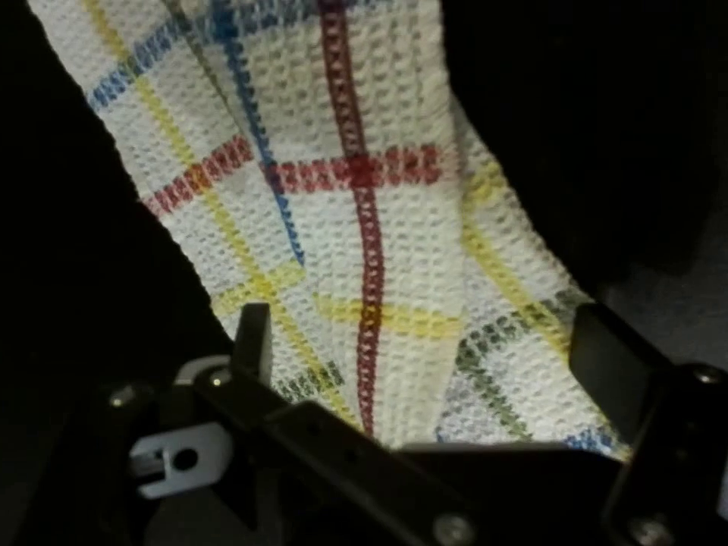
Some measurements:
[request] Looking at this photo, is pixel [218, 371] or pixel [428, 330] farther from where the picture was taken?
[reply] Pixel [428, 330] is deeper.
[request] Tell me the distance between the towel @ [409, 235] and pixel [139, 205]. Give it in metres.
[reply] The distance is about 0.118 metres.
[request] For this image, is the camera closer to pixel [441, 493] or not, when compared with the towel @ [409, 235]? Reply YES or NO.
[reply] YES
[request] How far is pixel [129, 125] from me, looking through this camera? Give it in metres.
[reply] The depth is 0.199 metres.
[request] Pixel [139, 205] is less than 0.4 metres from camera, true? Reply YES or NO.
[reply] YES
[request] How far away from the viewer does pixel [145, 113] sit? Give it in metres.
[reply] It's 0.195 metres away.
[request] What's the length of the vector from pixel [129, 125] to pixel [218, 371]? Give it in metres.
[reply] I'd say 0.126 metres.
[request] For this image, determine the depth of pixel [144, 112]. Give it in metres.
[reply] Close to 0.195 metres.
